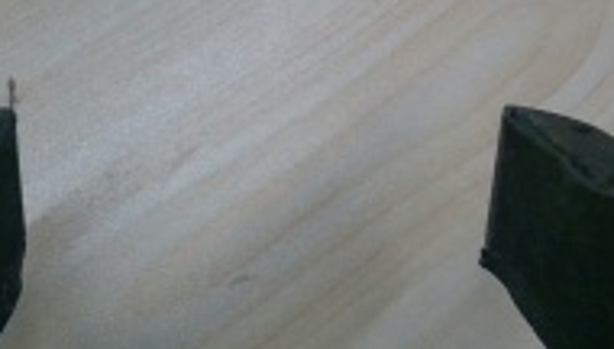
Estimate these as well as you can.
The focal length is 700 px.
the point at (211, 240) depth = 11.9 centimetres.
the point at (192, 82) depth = 12.8 centimetres.
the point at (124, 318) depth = 11.1 centimetres.
